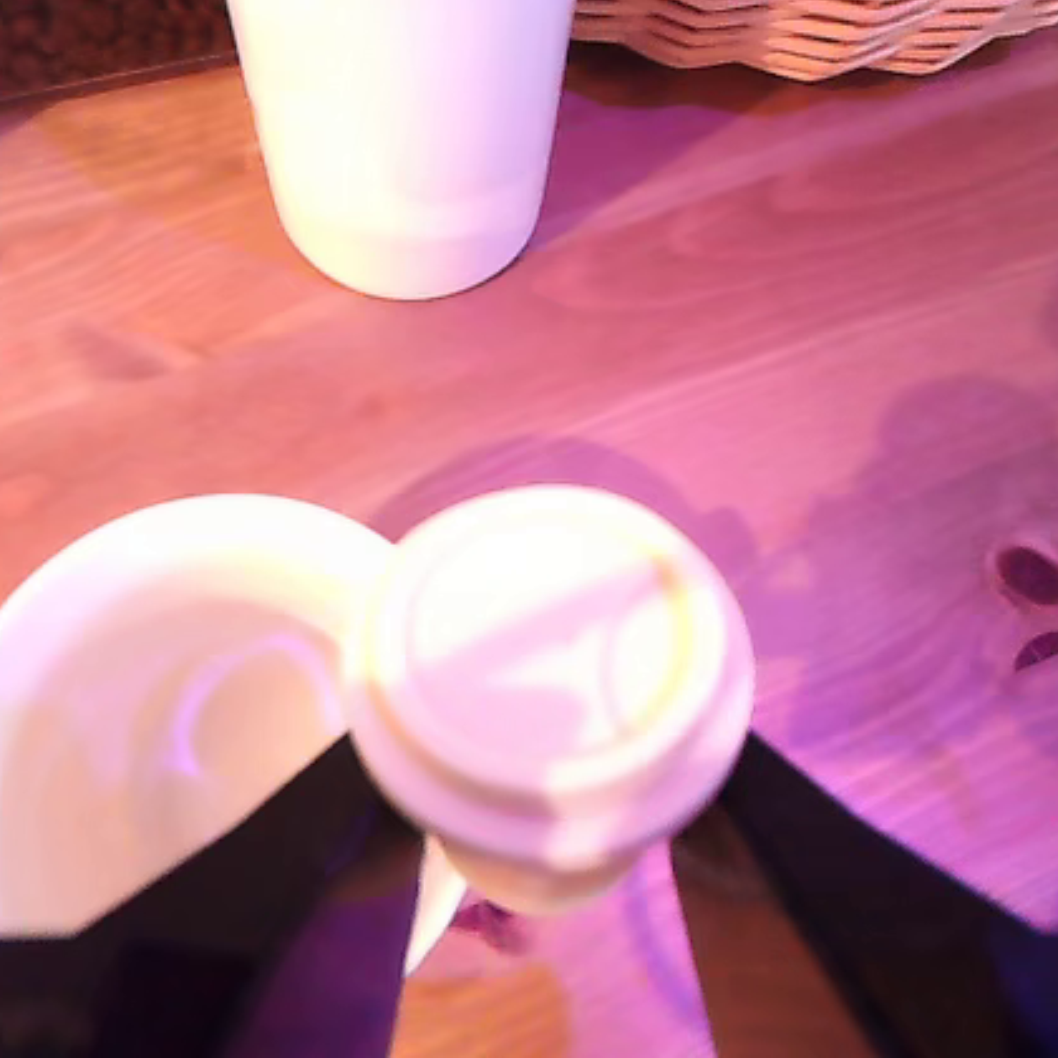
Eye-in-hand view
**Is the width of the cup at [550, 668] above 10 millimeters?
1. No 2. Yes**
2.

